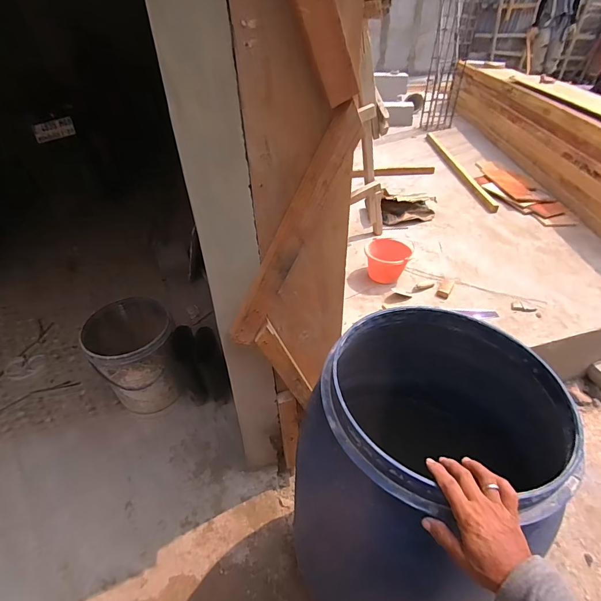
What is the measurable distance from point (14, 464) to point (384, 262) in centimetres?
182.3

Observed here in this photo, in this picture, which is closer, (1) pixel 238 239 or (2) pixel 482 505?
(2) pixel 482 505

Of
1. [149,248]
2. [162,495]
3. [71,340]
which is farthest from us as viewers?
[149,248]

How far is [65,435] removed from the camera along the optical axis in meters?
1.459

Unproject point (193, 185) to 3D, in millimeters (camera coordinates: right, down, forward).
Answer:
(-198, -212, 669)

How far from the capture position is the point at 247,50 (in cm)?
56.5

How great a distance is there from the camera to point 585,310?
1780 millimetres

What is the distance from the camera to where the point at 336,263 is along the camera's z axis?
0.877m

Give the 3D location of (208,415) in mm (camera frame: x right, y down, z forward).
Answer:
(-382, 477, 1505)

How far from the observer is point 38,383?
159.4 cm

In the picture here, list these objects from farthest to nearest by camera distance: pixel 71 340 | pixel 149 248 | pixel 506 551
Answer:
pixel 149 248 > pixel 71 340 > pixel 506 551

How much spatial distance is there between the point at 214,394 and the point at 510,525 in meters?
1.215

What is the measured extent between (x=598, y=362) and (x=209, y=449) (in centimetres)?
198.3

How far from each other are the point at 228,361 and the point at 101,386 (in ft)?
3.024

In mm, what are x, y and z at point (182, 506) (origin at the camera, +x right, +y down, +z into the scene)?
(-431, 755, 1325)

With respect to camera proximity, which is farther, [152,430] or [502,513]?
[152,430]

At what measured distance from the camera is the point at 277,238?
764 mm

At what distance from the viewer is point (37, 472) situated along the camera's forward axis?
136.5 cm

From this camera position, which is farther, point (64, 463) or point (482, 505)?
point (64, 463)

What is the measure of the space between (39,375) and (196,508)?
37.65 inches

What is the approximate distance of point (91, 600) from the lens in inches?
45.13

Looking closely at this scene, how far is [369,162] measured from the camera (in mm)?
2054

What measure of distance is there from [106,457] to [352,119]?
1496 mm
